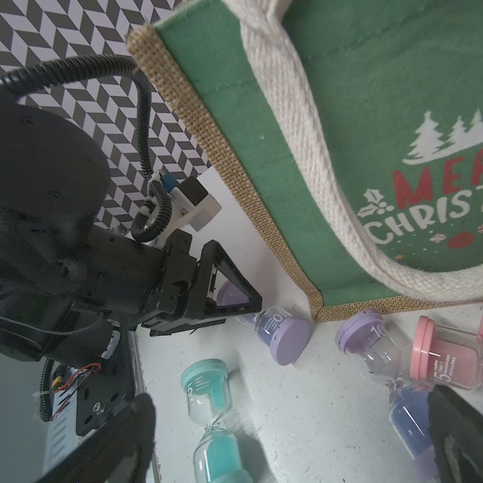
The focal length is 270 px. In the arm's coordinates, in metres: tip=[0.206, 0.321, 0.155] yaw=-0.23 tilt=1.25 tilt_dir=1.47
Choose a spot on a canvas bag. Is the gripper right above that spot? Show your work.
Canvas bag: pixel (462, 119)
Where the gripper would land: (350, 469)
Offset right in the image ~ 0.096 m
Offset up in the image ~ 0.090 m
Image right, in the arm's axes = (cos(yaw), sin(yaw)) = (cos(-0.23), sin(-0.23)) = (0.974, -0.228)
Image up, in the arm's axes = (-sin(yaw), cos(yaw)) = (0.228, 0.974)
Move = offset right * image right + offset up * image up = 0.096 * (0.974, -0.228) + 0.090 * (0.228, 0.974) = (0.114, 0.066) m
Target = tip + move = (0.206, 0.321) + (0.114, 0.066) = (0.320, 0.387) m
Length of the move = sqrt(0.114**2 + 0.066**2) = 0.132 m
Lined up (within 0.02 m)? 0.132 >= 0.02, so no
